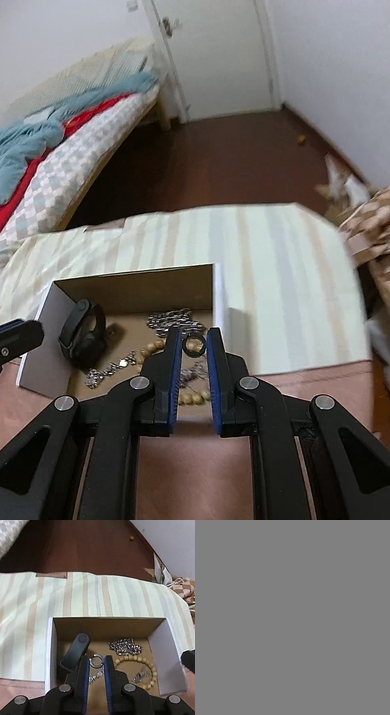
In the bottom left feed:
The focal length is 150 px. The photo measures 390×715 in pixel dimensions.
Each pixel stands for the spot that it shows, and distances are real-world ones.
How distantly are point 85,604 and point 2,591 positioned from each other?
0.624ft

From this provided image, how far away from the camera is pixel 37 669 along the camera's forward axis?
0.677 ft

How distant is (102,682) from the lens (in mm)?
212

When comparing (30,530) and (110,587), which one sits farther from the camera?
(30,530)

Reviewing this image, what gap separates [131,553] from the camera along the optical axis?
1.265 meters

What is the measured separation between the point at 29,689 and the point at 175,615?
1.090ft

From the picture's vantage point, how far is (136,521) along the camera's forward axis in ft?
4.964

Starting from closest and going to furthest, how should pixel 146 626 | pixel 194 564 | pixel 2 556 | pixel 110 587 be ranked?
pixel 146 626
pixel 110 587
pixel 2 556
pixel 194 564

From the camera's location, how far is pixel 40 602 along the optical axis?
0.261 m

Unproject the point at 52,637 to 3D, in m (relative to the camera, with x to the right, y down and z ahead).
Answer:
(-0.056, 0.025, 0.177)

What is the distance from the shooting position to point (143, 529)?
1.374 metres

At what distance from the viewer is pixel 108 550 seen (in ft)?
4.040

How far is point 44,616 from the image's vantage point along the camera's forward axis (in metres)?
0.250

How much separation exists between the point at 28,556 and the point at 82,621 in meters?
1.115

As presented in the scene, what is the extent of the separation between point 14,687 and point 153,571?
2.900ft

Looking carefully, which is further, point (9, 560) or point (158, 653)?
point (9, 560)

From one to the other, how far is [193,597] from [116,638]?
602 millimetres

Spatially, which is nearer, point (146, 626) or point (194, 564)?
point (146, 626)

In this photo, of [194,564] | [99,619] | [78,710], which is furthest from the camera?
[194,564]

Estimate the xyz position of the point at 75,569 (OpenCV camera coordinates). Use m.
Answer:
(-0.162, -0.355, 1.015)

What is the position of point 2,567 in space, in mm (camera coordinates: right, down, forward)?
(-735, -394, 919)

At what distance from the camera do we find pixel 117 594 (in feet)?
1.040

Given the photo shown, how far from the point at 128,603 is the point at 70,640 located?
147mm
